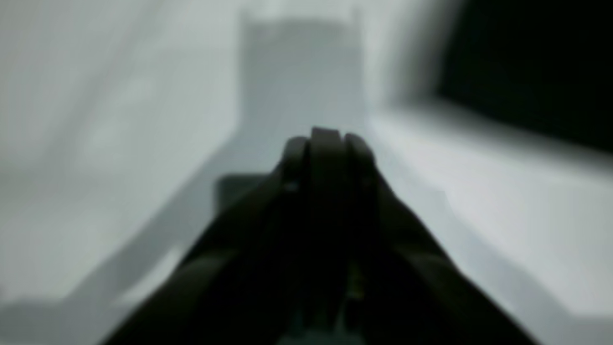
1. How far are point 321,115 and point 185,229 from each other, in centimetres?
I'd say 5.4 centimetres.
2. If I'm looking through this camera, how far away is point 321,115, in centimetres?
It's 14.0 centimetres away.
3. At what distance from the camera does point 261,15 appear, in centimetres?
It's about 14.5 centimetres away.
4. How much distance lies between point 48,196 and point 261,15, point to point, in centimetres?
I'd say 9.0 centimetres.
5. Give me the depth of point 48,196. Report lengths in centimetres.
Point 48,196 sits about 14.9 centimetres away.
6. Estimate the distance from the camera to point 33,181. Report lengths in centimetres.
Roughly 15.0 centimetres from the viewpoint.
7. what is distance of point 60,149 to the camera
Report lengths in centimetres.
Approximately 15.0 centimetres.
8. What depth would a depth sensor at the camera report for point 185,229, in centimetres?
It's about 14.0 centimetres away.
